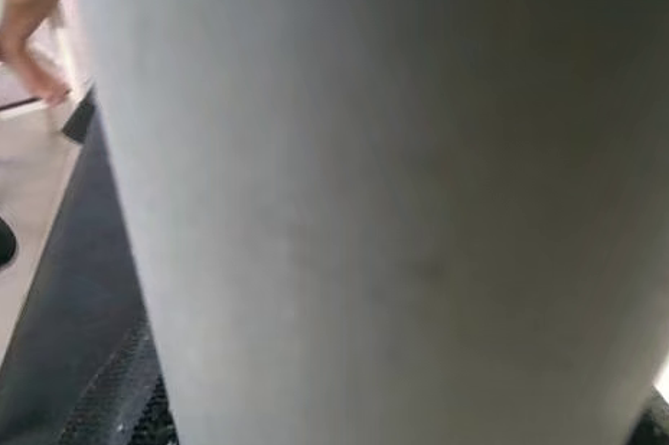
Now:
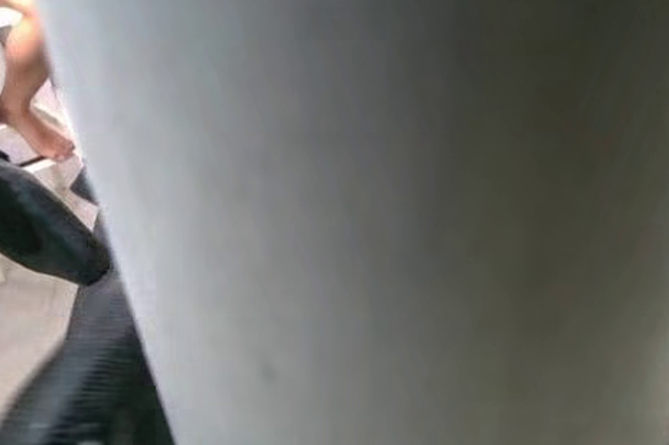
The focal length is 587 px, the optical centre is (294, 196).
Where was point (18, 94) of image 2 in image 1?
[14, 31]
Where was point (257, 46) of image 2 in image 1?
out of view
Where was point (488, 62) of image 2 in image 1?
out of view
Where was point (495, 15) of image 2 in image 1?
out of view
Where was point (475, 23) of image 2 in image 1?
out of view
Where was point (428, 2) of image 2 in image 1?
out of view
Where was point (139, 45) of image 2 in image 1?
out of view
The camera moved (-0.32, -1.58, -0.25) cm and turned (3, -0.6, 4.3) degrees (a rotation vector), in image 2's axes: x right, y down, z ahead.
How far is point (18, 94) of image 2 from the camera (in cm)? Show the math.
Same point in image 1: (14, 31)
Lens distortion: small
Corrected for the turn = (14, 31) rotated by (-3, 0.6, -4.3) degrees = (15, 85)
Parallax in y = 85 - 94 = -9 px, too small to triangulate
Depth ~ 104.3 cm
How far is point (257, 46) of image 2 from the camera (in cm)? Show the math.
Same point in image 1: out of view, so can't triangulate
Depth ~ 4.1 cm
